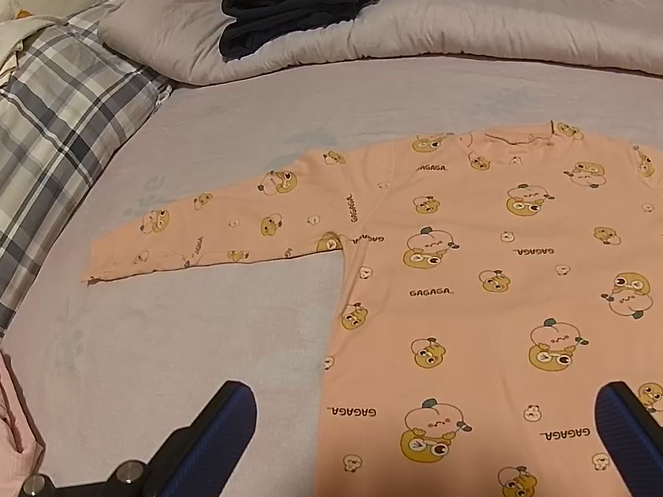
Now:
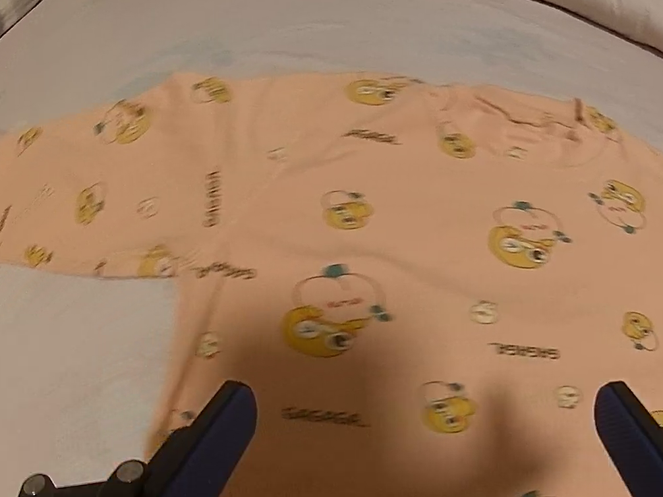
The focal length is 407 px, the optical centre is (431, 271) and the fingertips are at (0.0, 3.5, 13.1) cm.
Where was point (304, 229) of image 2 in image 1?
[405, 216]
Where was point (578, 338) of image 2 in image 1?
[565, 243]
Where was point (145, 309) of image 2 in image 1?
[323, 266]
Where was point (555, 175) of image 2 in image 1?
[541, 167]
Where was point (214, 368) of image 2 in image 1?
[369, 283]
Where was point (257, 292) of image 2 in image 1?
[386, 246]
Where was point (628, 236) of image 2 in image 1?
[594, 190]
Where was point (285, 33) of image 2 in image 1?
[365, 121]
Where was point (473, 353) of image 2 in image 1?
[504, 255]
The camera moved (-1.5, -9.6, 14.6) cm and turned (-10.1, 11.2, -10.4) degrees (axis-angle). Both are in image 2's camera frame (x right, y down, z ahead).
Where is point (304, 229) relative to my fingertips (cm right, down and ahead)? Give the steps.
Same point in image 1: (405, 216)
Lens distortion: small
Without the rotation = (405, 216) rotated by (10.1, -11.2, 10.4) degrees = (339, 126)
Shift in y = 126 - 229 = -103 px
Pixels from centre = 126 - 271 = -145 px
Depth = (focal length · move down - pixels from centre · move ahead) / shift = (407 · (-9.6) - (-145) · 14.6) / (-103) = (-3907.2 - (-2117)) / (-103) = -1790.2 / (-103) = 17.4 cm
Right of the camera ≈ -5.6 cm
Down from the camera ≈ -1.9 cm
Offset = (right, down, depth) - fingertips = (-5.6, -1.9, 17.4) - (0.0, 3.5, 13.1) = (-5.6, -5.4, 4.3) cm
Between the fingers? no
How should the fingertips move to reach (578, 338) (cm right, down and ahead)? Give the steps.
Same point in image 1: (565, 243)
Lens distortion: small
Without the rotation = (565, 243) rotated by (10.1, -11.2, 10.4) degrees = (493, 190)
Shift in y = 190 - 338 = -148 px
Pixels from centre = 190 - 271 = -81 px
Depth = (focal length · move down - pixels from centre · move ahead) / shift = (407 · (-9.6) - (-81) · 14.6) / (-148) = (-3907.2 - (-1182.6)) / (-148) = -2724.6 / (-148) = 18.4 cm
Right of the camera ≈ 7.0 cm
Down from the camera ≈ 3.2 cm
Offset = (right, down, depth) - fingertips = (7.0, 3.2, 18.4) - (0.0, 3.5, 13.1) = (7.0, -0.3, 5.3) cm
Between the fingers? no
